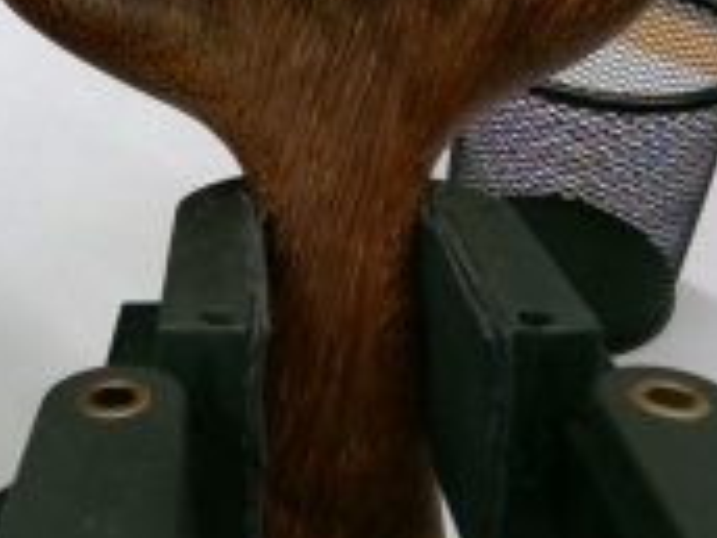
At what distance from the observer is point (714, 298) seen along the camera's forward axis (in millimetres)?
335

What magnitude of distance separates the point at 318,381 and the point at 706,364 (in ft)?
0.817

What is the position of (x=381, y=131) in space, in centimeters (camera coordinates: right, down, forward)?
(0.2, -1.4, 9.1)

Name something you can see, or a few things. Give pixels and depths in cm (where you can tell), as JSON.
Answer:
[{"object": "mesh cup", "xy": [627, 139]}, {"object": "handle", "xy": [343, 327], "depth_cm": 9.0}]

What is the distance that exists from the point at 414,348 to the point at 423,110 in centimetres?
2.4

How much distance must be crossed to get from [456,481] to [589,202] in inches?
7.77

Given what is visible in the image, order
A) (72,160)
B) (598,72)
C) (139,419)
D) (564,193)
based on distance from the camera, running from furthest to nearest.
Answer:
(72,160) > (598,72) > (564,193) > (139,419)

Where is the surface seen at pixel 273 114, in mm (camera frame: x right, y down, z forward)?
(-9, -15, 89)

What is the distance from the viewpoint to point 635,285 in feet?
0.968

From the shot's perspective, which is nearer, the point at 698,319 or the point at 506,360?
the point at 506,360

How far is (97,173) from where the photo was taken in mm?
371

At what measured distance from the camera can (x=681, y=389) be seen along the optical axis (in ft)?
0.243

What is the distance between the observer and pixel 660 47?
11.88 inches

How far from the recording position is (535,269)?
0.273 ft

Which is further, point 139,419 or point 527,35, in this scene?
point 527,35

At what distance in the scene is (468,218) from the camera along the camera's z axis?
0.302ft

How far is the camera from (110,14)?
86 mm

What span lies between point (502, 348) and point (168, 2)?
0.150 feet
